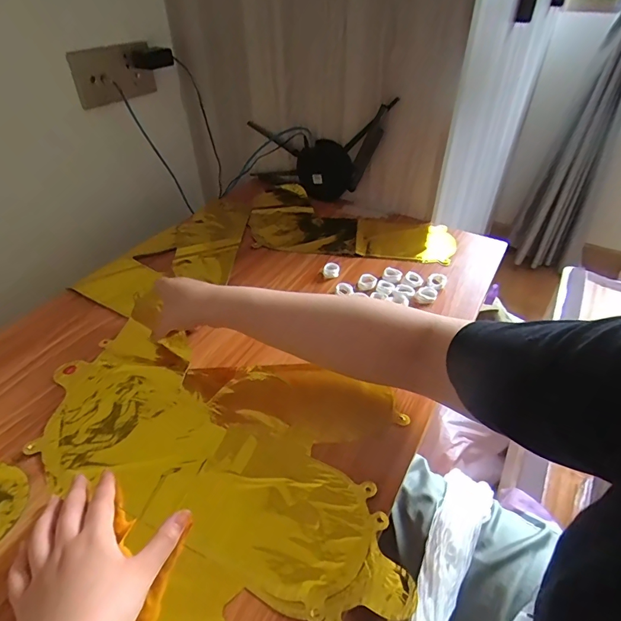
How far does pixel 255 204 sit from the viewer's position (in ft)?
3.023

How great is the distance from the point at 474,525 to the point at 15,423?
57.5 centimetres

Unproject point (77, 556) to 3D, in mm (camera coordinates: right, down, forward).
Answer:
(-178, 188, 312)

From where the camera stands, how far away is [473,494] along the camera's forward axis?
1.952 ft

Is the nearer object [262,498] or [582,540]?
[582,540]

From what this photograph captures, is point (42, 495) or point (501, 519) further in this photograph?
point (501, 519)

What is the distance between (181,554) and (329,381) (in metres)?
0.224

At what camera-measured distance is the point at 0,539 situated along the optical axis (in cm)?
36.2

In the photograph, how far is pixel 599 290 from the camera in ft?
3.729

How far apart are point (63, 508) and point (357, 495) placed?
0.265 metres

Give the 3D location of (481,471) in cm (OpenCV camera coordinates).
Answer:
(42.8, 40.5, 102.0)

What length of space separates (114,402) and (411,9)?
2.242 feet

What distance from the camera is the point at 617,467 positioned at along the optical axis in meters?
0.290

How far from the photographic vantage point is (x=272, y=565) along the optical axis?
1.127 ft

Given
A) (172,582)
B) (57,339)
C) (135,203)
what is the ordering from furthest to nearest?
(135,203) → (57,339) → (172,582)

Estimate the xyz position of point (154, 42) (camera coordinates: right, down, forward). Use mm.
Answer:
(-312, -535, 812)

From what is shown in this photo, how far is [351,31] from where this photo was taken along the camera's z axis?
657 mm

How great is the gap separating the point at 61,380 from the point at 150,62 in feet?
2.118

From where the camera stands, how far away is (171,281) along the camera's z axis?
0.498 metres

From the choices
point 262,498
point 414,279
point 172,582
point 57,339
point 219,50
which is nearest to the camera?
point 172,582

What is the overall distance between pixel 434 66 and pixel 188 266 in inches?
19.78

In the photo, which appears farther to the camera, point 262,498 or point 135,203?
point 135,203

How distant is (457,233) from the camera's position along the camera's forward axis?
72.9 centimetres
